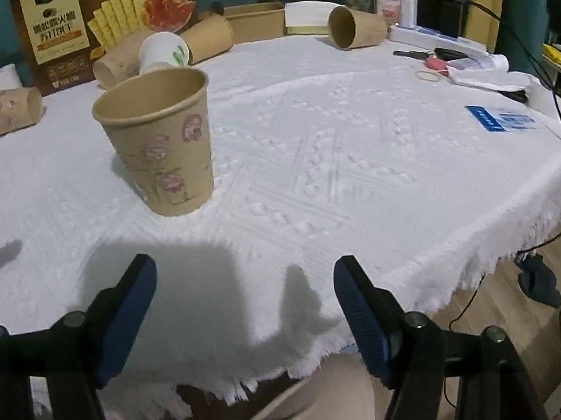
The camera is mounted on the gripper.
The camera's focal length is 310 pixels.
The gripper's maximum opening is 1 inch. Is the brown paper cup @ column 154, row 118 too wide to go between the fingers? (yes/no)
yes
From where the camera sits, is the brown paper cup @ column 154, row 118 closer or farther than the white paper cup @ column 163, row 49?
closer
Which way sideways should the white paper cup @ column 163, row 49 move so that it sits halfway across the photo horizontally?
right
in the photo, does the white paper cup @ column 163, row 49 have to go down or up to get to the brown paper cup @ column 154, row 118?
down
